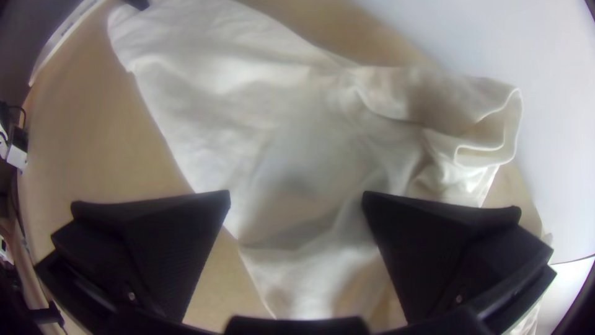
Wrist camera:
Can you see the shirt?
Yes
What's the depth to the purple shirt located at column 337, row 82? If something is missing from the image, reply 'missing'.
missing
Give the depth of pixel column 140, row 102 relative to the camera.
18.9 cm
